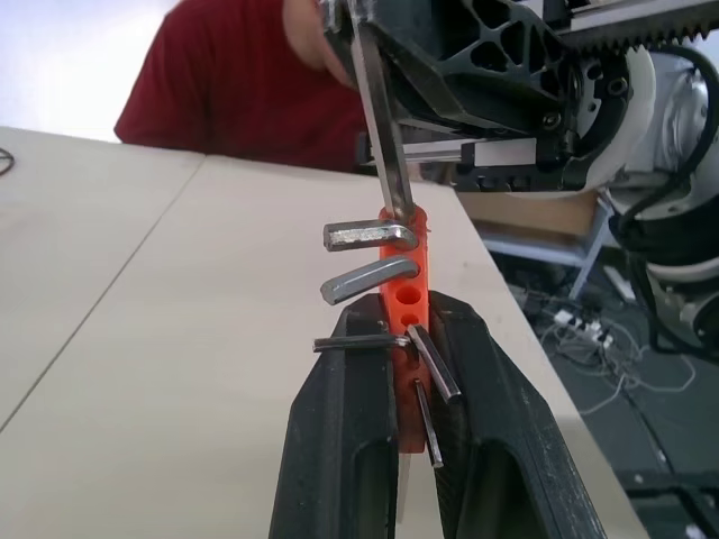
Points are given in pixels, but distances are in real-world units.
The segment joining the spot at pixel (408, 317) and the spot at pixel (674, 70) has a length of 205 mm.
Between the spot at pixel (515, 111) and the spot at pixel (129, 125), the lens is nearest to the spot at pixel (515, 111).
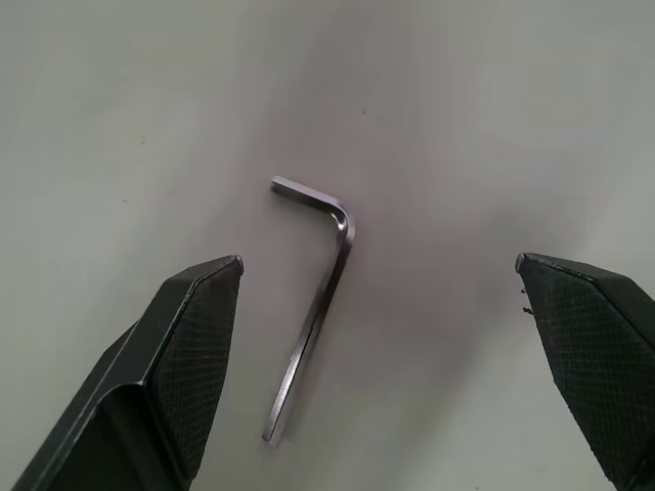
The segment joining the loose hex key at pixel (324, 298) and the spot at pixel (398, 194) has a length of 36 mm.
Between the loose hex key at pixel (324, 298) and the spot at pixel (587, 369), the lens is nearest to the spot at pixel (587, 369).
